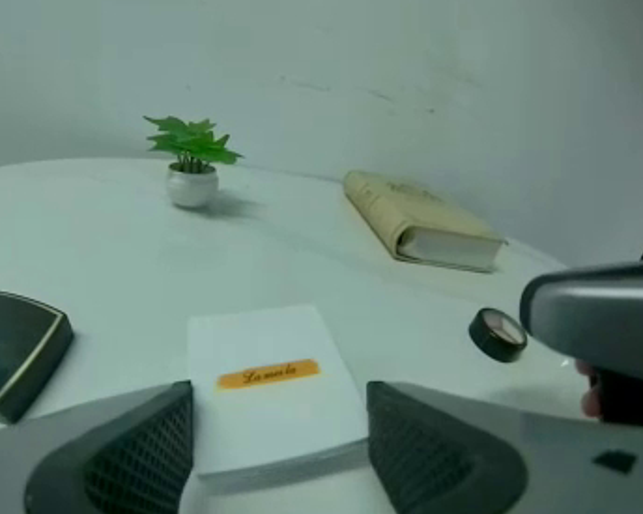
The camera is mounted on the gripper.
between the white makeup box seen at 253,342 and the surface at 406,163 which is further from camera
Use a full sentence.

Comparing the surface at 406,163 and the white makeup box seen at 253,342, the more distant object is the surface at 406,163.

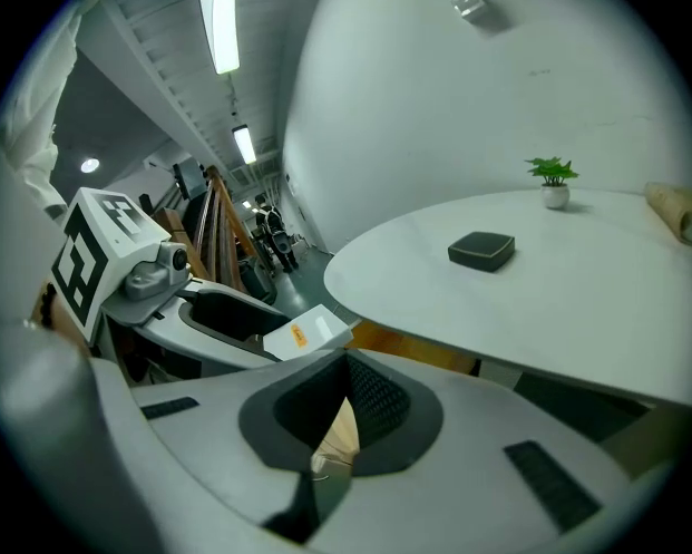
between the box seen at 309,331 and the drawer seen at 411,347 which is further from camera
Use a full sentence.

Comparing the drawer seen at 411,347 and the box seen at 309,331, the more distant object is the drawer.

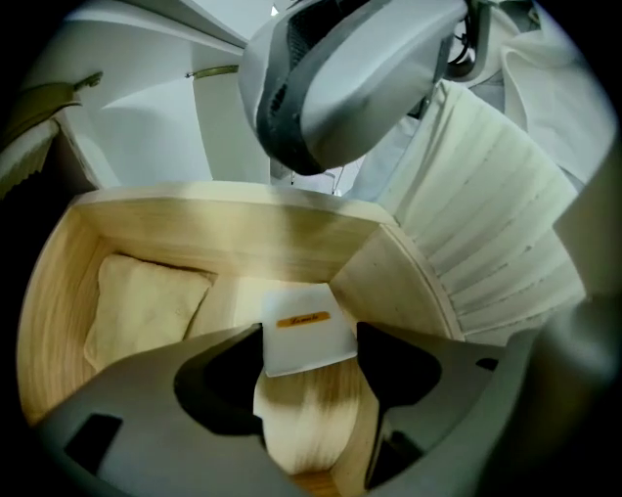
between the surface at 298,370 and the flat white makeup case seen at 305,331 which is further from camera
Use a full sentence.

Comparing the flat white makeup case seen at 305,331 and the surface at 298,370, the more distant object is the flat white makeup case seen at 305,331.

